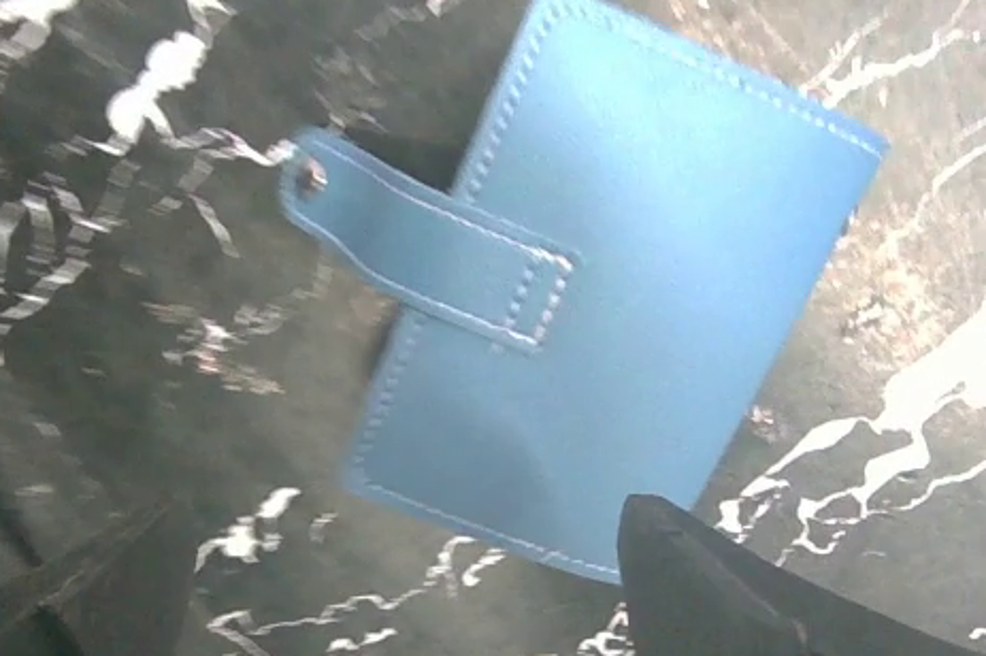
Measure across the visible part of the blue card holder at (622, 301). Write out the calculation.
True size ~ 10.3 cm
Opposite edges: (404, 506), (652, 23)
Apparent size = sqrt((652 - 404)**2 + (506 - 23)**2) = 543 px
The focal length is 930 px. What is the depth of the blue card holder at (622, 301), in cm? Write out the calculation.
Depth = focal length * true size / apparent size = 930 * 10.3 / 543 = 17.6 cm
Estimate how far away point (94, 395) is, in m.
0.237
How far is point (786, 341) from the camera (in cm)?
20.2
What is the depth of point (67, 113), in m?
0.220
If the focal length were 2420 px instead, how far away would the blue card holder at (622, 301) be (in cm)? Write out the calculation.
Depth = focal length * true size / apparent size = 2420 * 10.3 / 543 = 45.9 cm
